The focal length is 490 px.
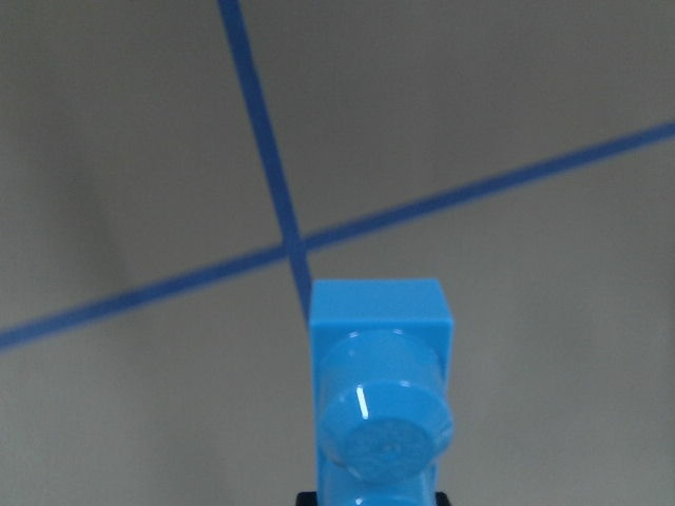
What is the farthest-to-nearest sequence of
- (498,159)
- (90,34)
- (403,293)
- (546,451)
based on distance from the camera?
(546,451), (498,159), (90,34), (403,293)

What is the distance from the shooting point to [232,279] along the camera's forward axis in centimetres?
27.7

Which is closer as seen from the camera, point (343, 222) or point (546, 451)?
point (343, 222)

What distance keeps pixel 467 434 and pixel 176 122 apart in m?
0.275

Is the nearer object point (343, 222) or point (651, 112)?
point (343, 222)

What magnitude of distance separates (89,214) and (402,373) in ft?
0.661

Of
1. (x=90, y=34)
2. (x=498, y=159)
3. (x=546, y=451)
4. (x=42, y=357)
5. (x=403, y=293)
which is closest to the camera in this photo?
(x=403, y=293)

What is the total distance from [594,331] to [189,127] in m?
0.298

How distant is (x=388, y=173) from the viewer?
0.281 metres

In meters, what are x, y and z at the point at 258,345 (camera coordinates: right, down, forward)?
(-0.047, 0.053, 0.290)

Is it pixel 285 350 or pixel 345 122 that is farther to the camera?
pixel 285 350

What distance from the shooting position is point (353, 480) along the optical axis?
12.9 centimetres

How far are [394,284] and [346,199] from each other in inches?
5.40

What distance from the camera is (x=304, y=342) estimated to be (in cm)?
29.7

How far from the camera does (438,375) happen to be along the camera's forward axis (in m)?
0.125

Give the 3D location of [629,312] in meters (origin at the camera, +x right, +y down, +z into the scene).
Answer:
(0.207, 0.040, 0.349)

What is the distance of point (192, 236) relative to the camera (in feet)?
0.873

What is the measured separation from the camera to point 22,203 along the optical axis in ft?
0.799

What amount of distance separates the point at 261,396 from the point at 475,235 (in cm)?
16.4

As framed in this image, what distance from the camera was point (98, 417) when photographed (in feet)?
0.910

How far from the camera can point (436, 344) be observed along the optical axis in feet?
0.437

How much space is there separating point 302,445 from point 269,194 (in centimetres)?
16.2

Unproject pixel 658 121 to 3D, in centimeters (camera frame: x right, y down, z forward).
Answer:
(20.5, -8.6, 31.3)
